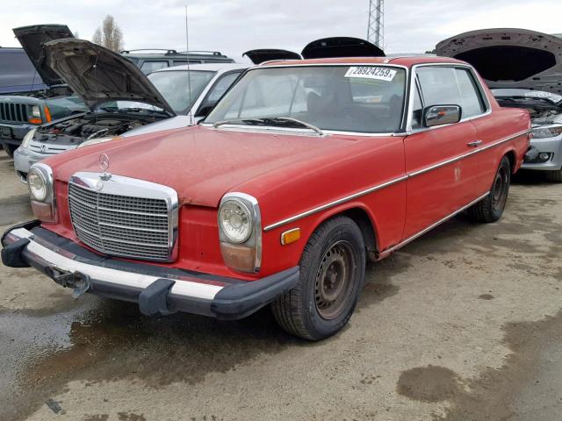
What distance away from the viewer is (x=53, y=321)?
3543 mm

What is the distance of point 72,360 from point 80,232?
0.75 metres

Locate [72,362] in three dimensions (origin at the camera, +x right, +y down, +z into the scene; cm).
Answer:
(-120, 88, 304)

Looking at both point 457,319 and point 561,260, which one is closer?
point 457,319

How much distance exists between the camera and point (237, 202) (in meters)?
2.59

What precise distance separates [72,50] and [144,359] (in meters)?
3.96

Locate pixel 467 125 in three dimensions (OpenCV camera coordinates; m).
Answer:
(1.62, -0.74, 4.59)

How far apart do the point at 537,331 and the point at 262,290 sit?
190 cm

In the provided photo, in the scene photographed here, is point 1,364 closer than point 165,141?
Yes

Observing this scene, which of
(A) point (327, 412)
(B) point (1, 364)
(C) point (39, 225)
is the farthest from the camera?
(C) point (39, 225)

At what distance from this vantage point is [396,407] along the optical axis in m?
2.61

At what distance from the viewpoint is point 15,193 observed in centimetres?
717

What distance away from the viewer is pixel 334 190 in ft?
10.1

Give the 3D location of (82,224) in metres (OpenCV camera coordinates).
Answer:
(-1.19, 0.09, 3.18)

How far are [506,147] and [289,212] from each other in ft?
11.7

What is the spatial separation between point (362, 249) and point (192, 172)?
3.93 feet

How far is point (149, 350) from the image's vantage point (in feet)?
10.3

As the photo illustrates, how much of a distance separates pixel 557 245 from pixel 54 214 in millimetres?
4370

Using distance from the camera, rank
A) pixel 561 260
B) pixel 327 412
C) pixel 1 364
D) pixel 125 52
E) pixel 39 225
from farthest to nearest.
1. pixel 125 52
2. pixel 561 260
3. pixel 39 225
4. pixel 1 364
5. pixel 327 412

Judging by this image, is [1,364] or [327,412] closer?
[327,412]

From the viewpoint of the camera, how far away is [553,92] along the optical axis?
325 inches

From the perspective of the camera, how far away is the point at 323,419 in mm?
2518

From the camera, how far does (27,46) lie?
7719 mm
